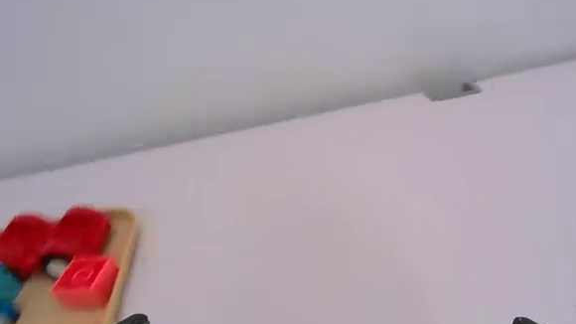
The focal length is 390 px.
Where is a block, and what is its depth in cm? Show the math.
Location: (84, 285)
Edge pixels: (73, 307), (99, 256)
Apparent size = sqrt((99 - 73)**2 + (307 - 256)**2) = 57 px
Actual size ~ 3.9 cm
Depth = focal length * actual size / apparent size = 390 * 3.9 / 57 = 26.7 cm
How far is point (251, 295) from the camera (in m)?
0.278
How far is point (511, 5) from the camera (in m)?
0.465
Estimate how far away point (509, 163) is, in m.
0.358
